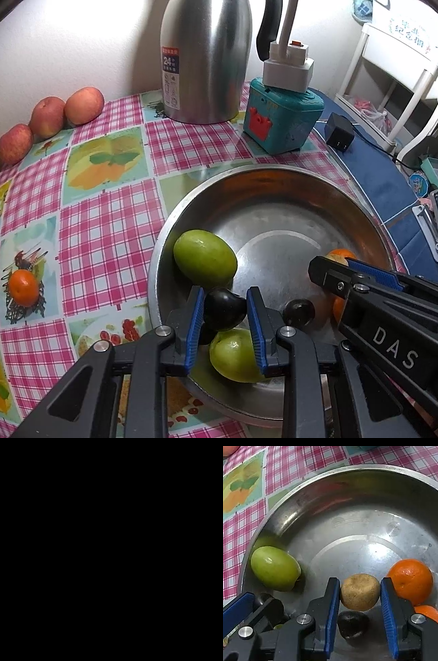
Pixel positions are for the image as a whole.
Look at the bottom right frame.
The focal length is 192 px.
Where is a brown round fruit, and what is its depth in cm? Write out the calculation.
Position in the image: (360, 591)
Opposite edges: (359, 611), (361, 573)
Apparent span = √((361 − 359)² + (611 − 573)²) = 38 px
Real span ≈ 2.4 cm
Depth = focal length × real span ÷ apparent span = 192 × 2.4 ÷ 38 = 12.1 cm
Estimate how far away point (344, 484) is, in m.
0.18
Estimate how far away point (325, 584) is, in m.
0.18
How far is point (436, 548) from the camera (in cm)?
16.0
